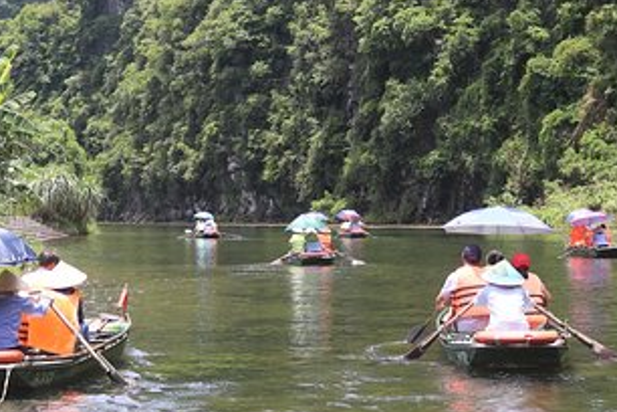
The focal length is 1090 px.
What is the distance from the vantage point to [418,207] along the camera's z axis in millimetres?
70511

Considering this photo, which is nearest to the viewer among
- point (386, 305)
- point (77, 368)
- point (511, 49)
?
point (77, 368)

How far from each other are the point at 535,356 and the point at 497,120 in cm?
5238

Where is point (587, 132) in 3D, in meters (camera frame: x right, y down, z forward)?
(14.19, -3.76, 57.24)

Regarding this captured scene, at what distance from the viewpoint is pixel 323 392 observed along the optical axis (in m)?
12.2

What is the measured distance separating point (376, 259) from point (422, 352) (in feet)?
64.3

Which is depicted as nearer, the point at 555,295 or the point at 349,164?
the point at 555,295

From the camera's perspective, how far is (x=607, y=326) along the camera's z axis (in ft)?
57.7

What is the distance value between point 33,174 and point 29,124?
14097mm

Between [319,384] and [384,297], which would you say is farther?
[384,297]

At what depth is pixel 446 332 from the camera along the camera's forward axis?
46.7 feet

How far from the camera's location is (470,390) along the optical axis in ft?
40.1

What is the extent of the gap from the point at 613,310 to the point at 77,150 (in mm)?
50471

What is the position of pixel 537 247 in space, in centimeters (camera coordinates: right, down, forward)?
(802, 146, 3932)

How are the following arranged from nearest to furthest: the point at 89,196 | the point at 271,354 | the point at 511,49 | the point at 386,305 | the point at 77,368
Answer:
the point at 77,368 < the point at 271,354 < the point at 386,305 < the point at 89,196 < the point at 511,49

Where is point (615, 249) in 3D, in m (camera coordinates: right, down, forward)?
(8.77, 1.25, 32.16)

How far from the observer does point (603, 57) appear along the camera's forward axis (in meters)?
58.4

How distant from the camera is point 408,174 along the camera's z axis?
71.5 metres

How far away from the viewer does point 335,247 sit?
41.6 meters

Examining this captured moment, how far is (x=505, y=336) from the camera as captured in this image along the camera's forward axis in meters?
12.8

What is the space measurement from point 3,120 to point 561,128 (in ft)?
111

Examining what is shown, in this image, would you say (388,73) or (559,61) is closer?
(559,61)

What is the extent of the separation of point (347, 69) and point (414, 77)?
851 centimetres
